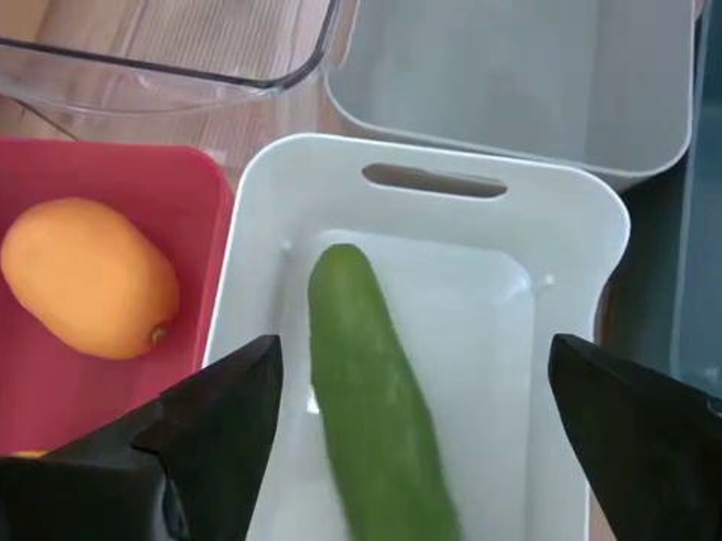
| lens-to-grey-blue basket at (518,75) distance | 27.1 centimeters |
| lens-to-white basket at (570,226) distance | 19.0 centimeters |
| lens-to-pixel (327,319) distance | 20.5 centimeters |
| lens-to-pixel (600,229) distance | 17.7 centimeters |
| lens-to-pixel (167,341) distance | 23.4 centimeters |
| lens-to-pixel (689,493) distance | 6.5 centimeters |
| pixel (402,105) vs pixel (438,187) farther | Pixel (402,105) |
